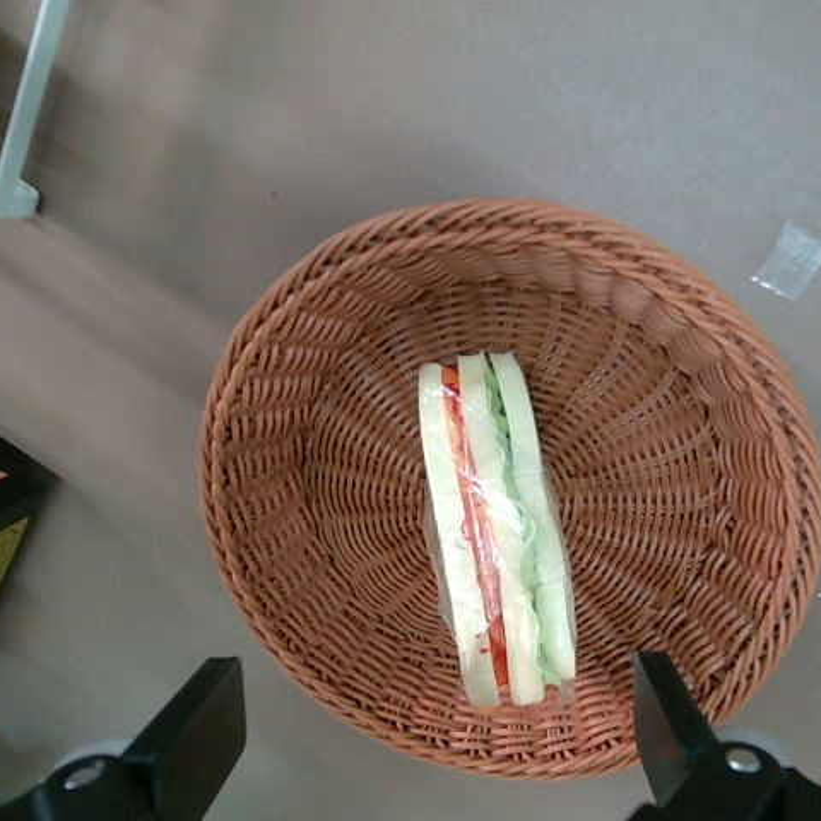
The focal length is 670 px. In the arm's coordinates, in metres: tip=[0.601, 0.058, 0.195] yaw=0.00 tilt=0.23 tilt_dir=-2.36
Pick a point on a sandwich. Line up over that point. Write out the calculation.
Sandwich: at (500, 548)
Going straight down, the gripper lands at: (506, 439)
Gap right in the image ≈ 0.002 m
Gap up in the image ≈ -0.035 m
Image right, in the arm's axes = (cos(yaw), sin(yaw)) = (cos(0.00), sin(0.00)) = (1.000, 0.000)
Image up, in the arm's axes = (-sin(yaw), cos(yaw)) = (0.000, 1.000)
Move = gap right * image right + gap up * image up = 0.002 * (1.000, 0.000) + (-0.035) * (0.000, 1.000) = (0.002, -0.035) m
Target = tip + move = (0.601, 0.058) + (0.002, -0.035) = (0.603, 0.023) m
Distance to move = sqrt(0.002^2 + (-0.035)^2) = 0.035 m
Lined up before the move (within 0.02 m)? 0.035 >= 0.02, so no
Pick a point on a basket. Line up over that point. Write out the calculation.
Basket: at (681, 454)
Going straight down, the gripper lands at: (506, 439)
Gap right in the image ≈ 0.082 m
Gap up in the image ≈ -0.022 m
Image right, in the arm's axes = (cos(yaw), sin(yaw)) = (cos(0.00), sin(0.00)) = (1.000, 0.000)
Image up, in the arm's axes = (-sin(yaw), cos(yaw)) = (0.000, 1.000)
Move = gap right * image right + gap up * image up = 0.082 * (1.000, 0.000) + (-0.022) * (0.000, 1.000) = (0.082, -0.022) m
Target = tip + move = (0.601, 0.058) + (0.082, -0.022) = (0.683, 0.036) m
Distance to move = sqrt(0.082^2 + (-0.022)^2) = 0.085 m
Lined up before the move (within 0.02 m)? 0.085 >= 0.02, so no
